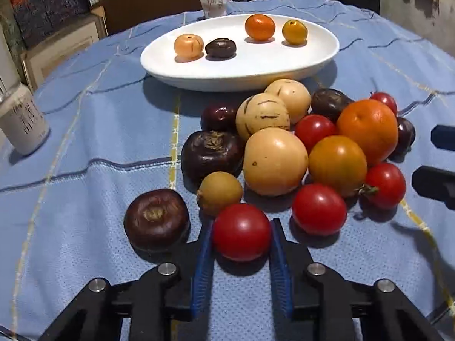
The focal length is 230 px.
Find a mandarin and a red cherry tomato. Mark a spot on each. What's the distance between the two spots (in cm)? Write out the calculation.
Mandarin: at (260, 26), depth ~ 29.1 cm
Red cherry tomato: at (242, 232), depth ~ 10.6 cm
Offset across the image ~ 23.7 cm
Depth offset = 29.1 - 10.6 = 18.5 cm
Total distance = sqrt(offset across the image**2 + depth offset**2) = sqrt(23.7**2 + 18.5**2) = 30.1 cm
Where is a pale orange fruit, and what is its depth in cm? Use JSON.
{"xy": [188, 47], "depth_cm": 26.8}
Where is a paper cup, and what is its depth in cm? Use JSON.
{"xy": [211, 2], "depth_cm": 43.9}
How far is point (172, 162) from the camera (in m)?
0.177
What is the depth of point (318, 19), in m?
0.430
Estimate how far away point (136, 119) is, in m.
0.222
